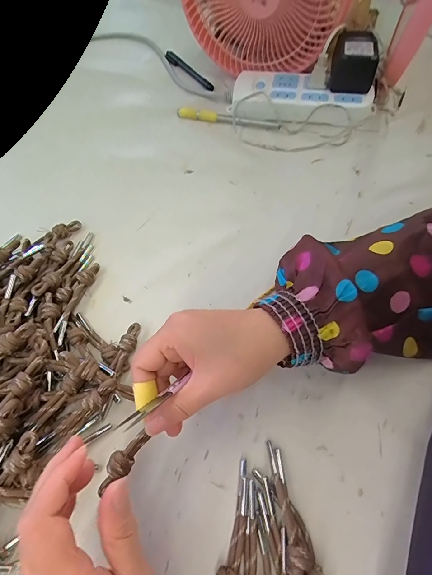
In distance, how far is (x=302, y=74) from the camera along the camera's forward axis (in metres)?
0.460

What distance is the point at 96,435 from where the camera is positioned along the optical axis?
261mm

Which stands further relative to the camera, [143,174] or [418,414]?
[143,174]

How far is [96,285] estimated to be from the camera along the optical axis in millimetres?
337

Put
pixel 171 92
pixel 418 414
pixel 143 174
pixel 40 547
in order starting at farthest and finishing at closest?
pixel 171 92 > pixel 143 174 > pixel 418 414 > pixel 40 547

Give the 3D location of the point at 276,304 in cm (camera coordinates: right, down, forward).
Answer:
(4.3, 1.2, 22.3)

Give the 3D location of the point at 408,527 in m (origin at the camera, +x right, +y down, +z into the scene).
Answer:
(0.134, 0.167, 0.221)

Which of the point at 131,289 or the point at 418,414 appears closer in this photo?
the point at 418,414

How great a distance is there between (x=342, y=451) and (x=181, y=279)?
210 millimetres

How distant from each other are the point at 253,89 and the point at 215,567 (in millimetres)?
525

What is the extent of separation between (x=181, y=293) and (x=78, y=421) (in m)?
0.143

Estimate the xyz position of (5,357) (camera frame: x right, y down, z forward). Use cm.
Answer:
(-17.4, 5.8, 26.2)

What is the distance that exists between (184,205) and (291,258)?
0.582 ft

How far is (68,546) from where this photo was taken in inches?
6.03

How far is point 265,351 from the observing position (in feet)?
0.683

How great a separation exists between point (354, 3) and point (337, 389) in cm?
62.1

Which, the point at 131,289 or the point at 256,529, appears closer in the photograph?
the point at 256,529

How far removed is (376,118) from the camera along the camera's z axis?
1.417 ft

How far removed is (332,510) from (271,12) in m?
0.561

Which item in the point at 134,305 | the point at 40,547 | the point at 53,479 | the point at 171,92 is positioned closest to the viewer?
the point at 40,547

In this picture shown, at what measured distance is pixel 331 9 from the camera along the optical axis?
1.435 ft

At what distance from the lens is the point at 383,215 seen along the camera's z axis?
35.4 cm

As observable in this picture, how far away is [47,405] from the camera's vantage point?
0.257 metres
